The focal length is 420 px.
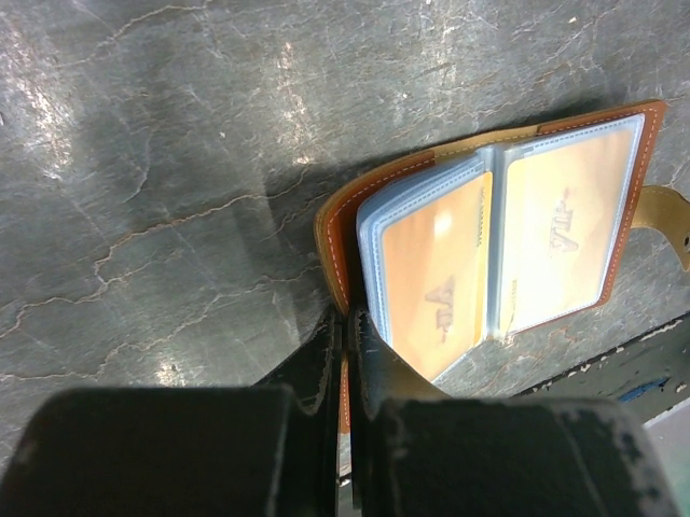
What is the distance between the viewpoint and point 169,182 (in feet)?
0.385

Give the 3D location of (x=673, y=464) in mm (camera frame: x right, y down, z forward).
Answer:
(344, 220, 448)

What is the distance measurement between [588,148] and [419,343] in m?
0.099

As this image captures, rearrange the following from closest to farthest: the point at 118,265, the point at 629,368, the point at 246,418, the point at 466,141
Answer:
the point at 246,418, the point at 118,265, the point at 466,141, the point at 629,368

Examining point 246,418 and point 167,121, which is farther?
point 167,121

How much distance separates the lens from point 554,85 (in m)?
0.157

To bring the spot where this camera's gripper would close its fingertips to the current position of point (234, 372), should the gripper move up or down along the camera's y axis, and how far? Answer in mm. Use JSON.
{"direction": "down", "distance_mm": 22}

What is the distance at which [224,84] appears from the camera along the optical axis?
0.367ft

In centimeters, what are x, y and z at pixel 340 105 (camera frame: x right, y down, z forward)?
(-0.3, -4.7, 12.7)

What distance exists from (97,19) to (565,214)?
0.557 ft

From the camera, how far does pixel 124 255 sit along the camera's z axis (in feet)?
0.398

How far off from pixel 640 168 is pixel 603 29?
60mm

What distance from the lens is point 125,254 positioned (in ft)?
0.398

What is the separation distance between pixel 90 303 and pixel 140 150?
49 millimetres

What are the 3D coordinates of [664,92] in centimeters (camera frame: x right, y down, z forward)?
(13.8, -7.4, 18.4)

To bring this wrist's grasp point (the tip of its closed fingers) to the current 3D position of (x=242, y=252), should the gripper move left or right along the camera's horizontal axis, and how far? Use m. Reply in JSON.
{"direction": "left", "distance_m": 0.033}

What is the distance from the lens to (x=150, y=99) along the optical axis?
10.6 centimetres

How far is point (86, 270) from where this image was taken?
119 mm

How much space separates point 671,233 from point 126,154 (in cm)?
21.7

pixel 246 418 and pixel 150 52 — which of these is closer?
pixel 246 418

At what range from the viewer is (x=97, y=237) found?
0.116m

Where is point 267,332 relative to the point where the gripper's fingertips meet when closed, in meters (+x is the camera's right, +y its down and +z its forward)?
(-0.029, 0.007, 0.006)

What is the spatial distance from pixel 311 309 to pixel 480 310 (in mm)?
74

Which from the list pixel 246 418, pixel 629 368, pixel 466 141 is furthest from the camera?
pixel 629 368

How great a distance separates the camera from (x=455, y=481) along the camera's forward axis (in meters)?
0.029

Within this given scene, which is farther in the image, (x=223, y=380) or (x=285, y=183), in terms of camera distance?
(x=223, y=380)

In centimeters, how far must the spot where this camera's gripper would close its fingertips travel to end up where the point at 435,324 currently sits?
3.8
